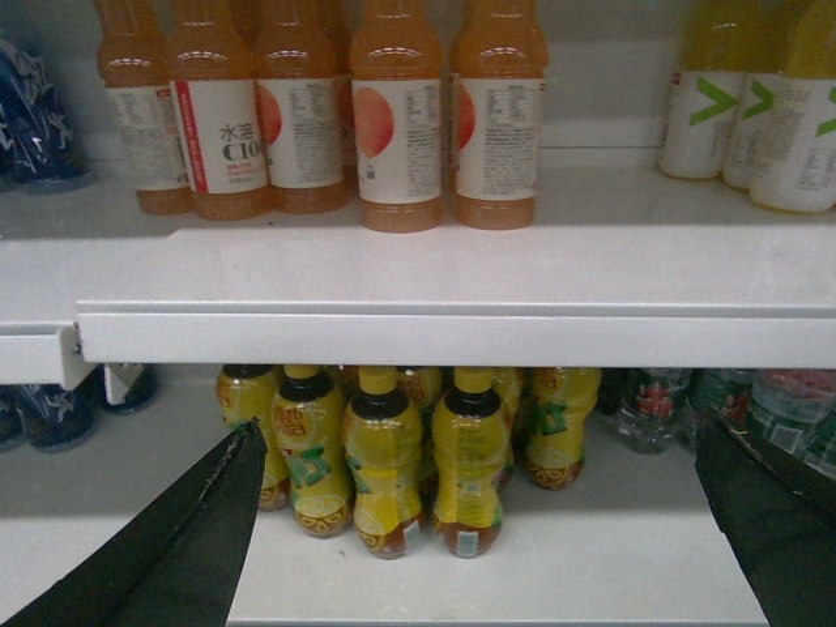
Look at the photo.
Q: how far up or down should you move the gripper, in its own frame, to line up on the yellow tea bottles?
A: Down 9.3 inches.
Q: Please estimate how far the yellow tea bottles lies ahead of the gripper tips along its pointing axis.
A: 9.2 inches.
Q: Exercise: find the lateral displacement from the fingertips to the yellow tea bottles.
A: Left 1.8 inches.
